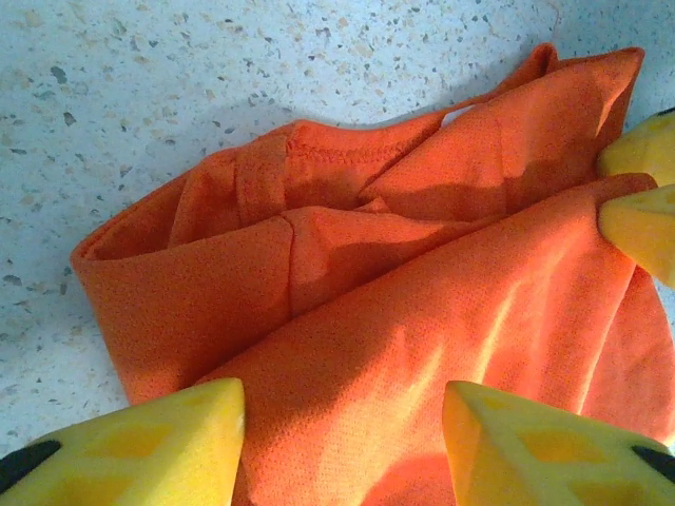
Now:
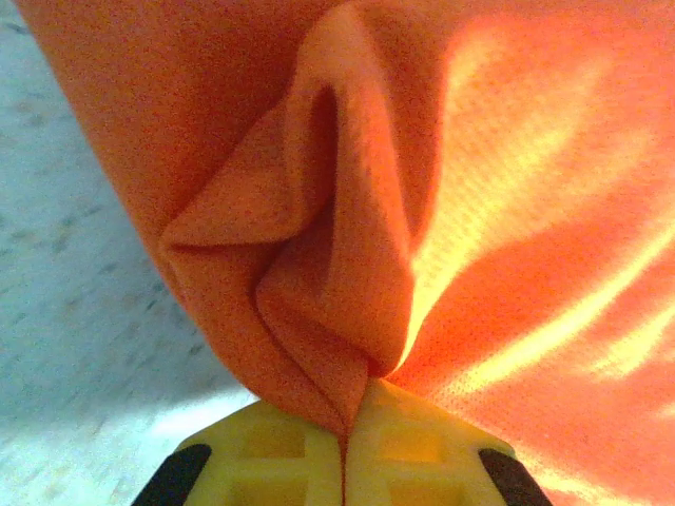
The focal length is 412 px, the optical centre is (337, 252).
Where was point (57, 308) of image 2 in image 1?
[66, 335]
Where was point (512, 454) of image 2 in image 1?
on the gripper
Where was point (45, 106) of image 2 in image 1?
[41, 196]
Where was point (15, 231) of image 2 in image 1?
[29, 284]
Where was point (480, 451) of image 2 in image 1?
on the gripper
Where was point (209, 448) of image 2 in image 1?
on the gripper
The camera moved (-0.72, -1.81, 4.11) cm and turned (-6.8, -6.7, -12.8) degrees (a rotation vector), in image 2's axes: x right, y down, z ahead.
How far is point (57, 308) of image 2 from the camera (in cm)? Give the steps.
Match in image 1: (66, 335)
Lens distortion: small
Without the rotation = (66, 335) rotated by (6.8, 6.7, 12.8) degrees = (127, 230)
Parallax in y = 230 − 308 = -78 px
Pixels from centre = 230 − 252 = -22 px
Depth = (focal length × move down − pixels from centre × move ahead) ÷ parallax = (412 × (-1.81) − (-22) × 4.11) ÷ (-78) = (-745.72 − (-90.42)) ÷ (-78) = -655.3 ÷ (-78) = 8.4 cm
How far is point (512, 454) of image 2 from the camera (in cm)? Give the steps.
Match in image 1: it moves with the camera, so can't triangulate
Estimated depth ≈ 6.2 cm
